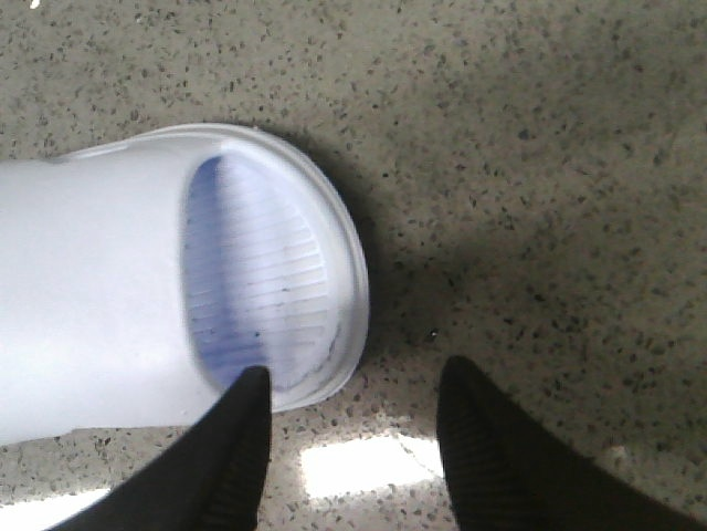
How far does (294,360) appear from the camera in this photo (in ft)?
0.53

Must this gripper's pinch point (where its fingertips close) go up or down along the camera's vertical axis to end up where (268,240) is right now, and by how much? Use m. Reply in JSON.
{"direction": "up", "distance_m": 0.036}

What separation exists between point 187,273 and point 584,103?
0.13 meters

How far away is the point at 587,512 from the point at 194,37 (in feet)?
0.67

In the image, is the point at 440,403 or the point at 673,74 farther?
the point at 673,74

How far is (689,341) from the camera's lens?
0.15m

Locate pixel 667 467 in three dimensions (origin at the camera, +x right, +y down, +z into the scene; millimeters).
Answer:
(87, 60, 152)

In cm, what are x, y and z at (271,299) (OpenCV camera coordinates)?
(-2.7, 1.4, 17.2)

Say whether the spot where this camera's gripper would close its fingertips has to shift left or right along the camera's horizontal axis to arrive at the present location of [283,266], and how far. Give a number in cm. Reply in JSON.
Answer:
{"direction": "left", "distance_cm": 2.4}

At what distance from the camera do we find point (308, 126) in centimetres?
19.2

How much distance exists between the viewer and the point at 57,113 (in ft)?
0.73

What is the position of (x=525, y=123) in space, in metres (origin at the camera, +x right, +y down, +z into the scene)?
(0.053, -0.041, 0.172)

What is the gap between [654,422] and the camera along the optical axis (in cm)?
15.5

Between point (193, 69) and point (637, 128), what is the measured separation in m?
0.16

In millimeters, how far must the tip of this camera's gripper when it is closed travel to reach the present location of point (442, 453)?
20

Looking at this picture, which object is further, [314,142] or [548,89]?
[314,142]

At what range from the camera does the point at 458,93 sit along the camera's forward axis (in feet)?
0.58

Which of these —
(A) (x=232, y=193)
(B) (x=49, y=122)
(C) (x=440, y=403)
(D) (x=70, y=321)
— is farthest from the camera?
(B) (x=49, y=122)

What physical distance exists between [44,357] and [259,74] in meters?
0.12

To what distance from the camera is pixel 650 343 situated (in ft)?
0.51

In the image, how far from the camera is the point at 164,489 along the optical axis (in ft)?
0.23

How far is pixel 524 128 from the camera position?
0.17 metres

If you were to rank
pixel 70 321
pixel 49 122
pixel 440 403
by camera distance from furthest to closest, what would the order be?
pixel 49 122
pixel 70 321
pixel 440 403

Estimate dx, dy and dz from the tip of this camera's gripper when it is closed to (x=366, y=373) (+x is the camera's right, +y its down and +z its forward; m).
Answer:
(0.002, 0.008, 0.062)

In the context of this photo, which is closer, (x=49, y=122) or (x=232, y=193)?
(x=232, y=193)
